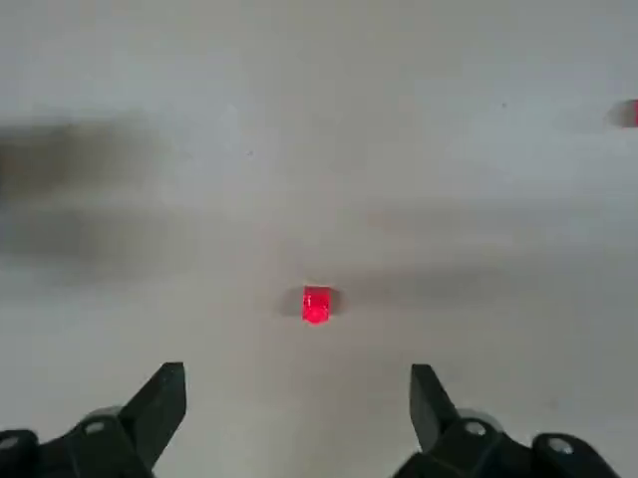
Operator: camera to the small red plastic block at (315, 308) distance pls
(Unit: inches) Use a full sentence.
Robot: The small red plastic block at (315, 308) has a depth from the camera of 16.9 in.
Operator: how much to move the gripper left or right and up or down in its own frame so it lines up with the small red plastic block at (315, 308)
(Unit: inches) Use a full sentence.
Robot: To line the gripper up with the small red plastic block at (315, 308) in its own frame, it should move 0.1 in left and 2.1 in down.
